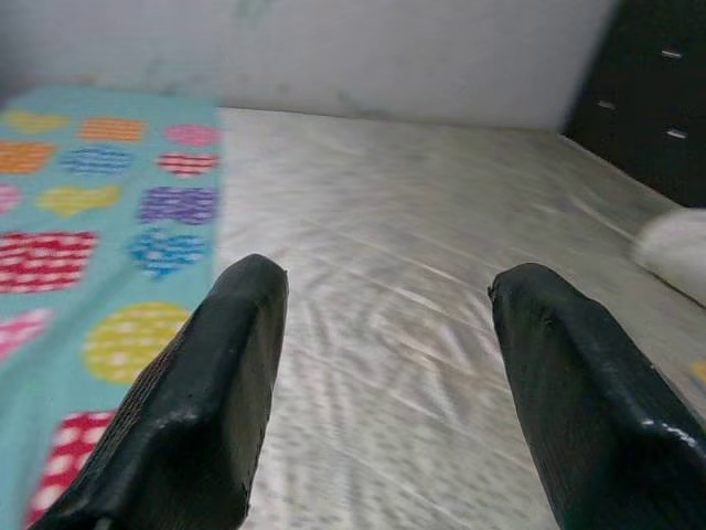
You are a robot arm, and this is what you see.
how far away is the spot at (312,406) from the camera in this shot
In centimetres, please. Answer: 54.6cm
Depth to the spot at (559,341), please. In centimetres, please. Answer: 7.2cm
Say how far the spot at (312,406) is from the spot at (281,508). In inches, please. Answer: 4.9in
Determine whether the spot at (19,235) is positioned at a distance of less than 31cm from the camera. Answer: no
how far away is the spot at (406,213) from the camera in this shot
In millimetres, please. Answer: 981mm
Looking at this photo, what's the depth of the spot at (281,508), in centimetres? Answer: 44.5cm
